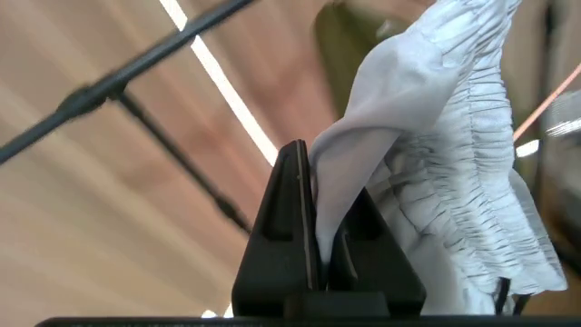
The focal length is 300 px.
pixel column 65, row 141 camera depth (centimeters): 64.2
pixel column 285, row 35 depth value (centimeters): 63.1
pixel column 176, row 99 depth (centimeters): 65.1
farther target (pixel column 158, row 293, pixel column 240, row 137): pixel column 158, row 293
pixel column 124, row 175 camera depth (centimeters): 72.5
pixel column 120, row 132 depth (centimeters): 66.1
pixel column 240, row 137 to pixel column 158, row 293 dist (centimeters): 68.4
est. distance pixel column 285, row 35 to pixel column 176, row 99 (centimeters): 27.7
